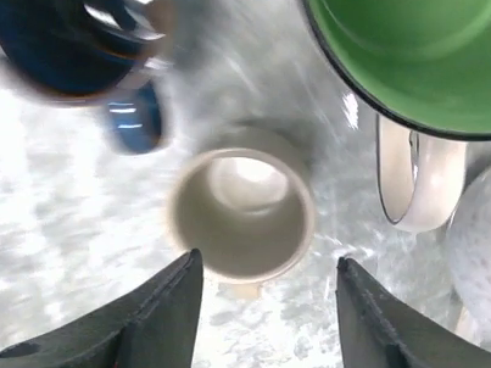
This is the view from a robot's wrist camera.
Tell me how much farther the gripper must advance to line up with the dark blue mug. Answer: 10.6 centimetres
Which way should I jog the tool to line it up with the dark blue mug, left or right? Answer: Left
